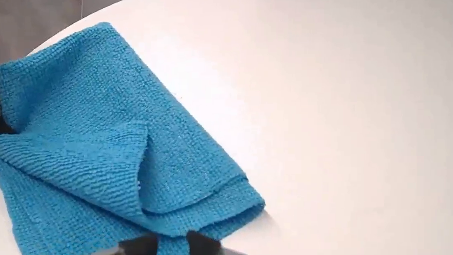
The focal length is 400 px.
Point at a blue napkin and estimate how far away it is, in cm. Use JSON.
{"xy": [105, 163], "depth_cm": 19.9}
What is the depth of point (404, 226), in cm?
19.4
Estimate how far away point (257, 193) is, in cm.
20.1
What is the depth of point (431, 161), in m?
0.23
